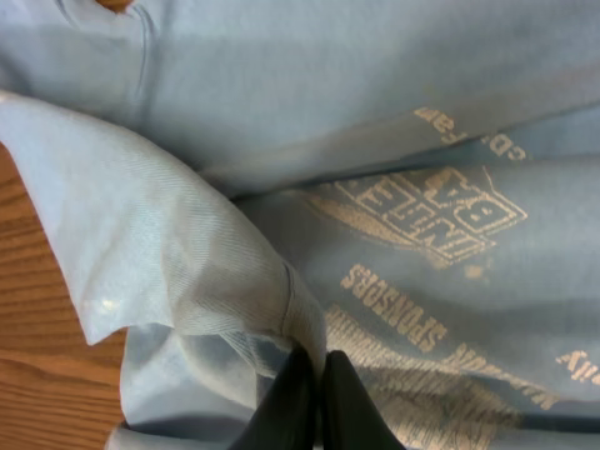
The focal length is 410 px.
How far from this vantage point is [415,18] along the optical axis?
14.0cm

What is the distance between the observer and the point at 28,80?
182 mm

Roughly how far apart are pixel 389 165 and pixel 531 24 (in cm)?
6.5

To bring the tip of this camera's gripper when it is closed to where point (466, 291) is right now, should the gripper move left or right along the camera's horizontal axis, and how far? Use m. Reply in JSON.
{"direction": "right", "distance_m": 0.061}

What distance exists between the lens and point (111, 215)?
16.2 centimetres

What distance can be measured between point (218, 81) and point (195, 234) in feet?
0.206

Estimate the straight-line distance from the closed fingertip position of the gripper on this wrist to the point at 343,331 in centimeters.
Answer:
7.2

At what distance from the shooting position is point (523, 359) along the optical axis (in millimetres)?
154

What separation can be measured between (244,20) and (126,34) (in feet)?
0.173

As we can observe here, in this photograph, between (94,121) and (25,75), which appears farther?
(25,75)

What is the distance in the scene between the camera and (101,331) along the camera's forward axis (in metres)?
0.177

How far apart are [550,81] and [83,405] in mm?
266

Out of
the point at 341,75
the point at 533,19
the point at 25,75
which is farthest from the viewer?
the point at 25,75

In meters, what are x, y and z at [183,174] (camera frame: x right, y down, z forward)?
(-0.043, -0.019, 0.152)

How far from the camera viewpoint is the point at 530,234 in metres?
0.142

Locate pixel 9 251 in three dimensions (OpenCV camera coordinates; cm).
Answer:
(-15.1, 1.4, 21.6)

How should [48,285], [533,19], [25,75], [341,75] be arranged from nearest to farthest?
[533,19] → [341,75] → [25,75] → [48,285]

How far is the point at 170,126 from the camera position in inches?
6.90

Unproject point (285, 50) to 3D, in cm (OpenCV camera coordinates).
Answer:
(-0.5, -6.7, 15.7)

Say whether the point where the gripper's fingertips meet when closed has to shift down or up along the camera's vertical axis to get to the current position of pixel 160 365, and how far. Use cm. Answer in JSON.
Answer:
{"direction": "down", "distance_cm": 2.7}

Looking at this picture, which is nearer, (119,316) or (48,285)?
(119,316)

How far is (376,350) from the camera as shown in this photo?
164 millimetres

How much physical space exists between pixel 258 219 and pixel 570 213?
118 mm

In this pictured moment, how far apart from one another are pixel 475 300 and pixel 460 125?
2.64 inches

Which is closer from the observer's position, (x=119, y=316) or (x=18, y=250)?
(x=119, y=316)

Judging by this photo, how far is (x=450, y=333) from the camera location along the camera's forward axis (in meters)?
0.158

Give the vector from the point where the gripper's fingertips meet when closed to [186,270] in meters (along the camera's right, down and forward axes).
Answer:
(-0.048, -0.017, 0.067)
